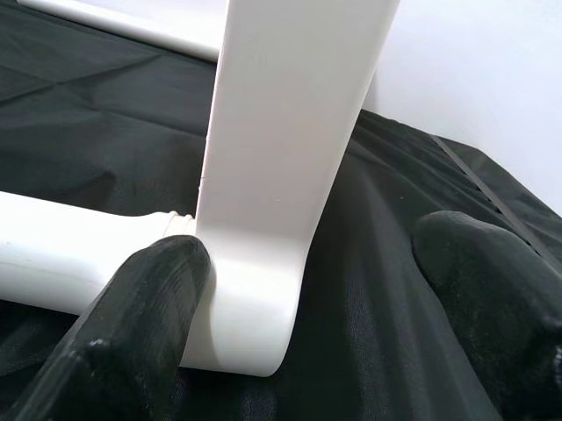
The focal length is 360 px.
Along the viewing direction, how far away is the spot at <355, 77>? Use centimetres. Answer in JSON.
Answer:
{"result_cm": 8.4}
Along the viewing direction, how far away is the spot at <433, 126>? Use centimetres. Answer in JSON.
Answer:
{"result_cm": 58.7}
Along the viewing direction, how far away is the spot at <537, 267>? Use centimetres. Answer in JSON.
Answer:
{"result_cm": 6.4}
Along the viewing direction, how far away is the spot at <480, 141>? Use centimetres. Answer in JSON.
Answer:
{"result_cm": 58.7}
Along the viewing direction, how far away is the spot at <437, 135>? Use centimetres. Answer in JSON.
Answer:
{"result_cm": 59.2}
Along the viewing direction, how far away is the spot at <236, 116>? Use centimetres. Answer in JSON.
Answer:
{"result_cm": 8.8}
